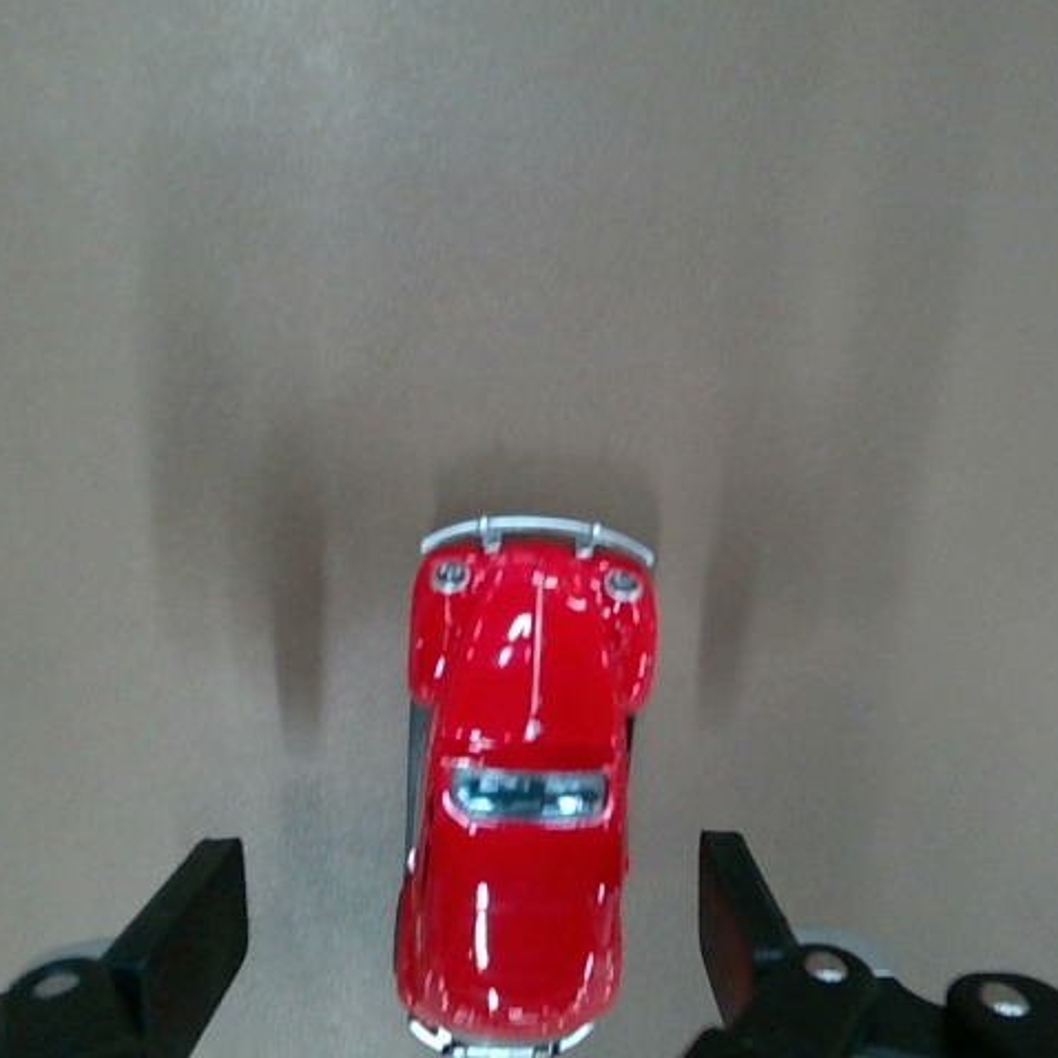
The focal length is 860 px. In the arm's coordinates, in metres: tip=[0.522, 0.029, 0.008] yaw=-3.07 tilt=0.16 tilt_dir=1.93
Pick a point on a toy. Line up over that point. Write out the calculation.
Toy: at (519, 795)
Spot straight below the gripper: (475, 860)
Offset right in the picture ≈ 0.008 m
Offset up in the picture ≈ 0.020 m
Picture right, in the arm's axes = (cos(yaw), sin(yaw)) = (cos(-3.07), sin(-3.07)) = (-0.997, -0.072)
Picture up, in the arm's axes = (-sin(yaw), cos(yaw)) = (0.072, -0.997)
Move = offset right × picture right + offset up × picture up = 0.008 × (-0.997, -0.072) + 0.020 × (0.072, -0.997) = (-0.007, -0.021) m
New position = tip + move = (0.522, 0.029) + (-0.007, -0.021) = (0.515, 0.008) m
Distance to move = √((-0.007)² + (-0.021)²) = 0.022 m
Lined up before moving (within 0.02 m)? 0.022 ≥ 0.02, so no
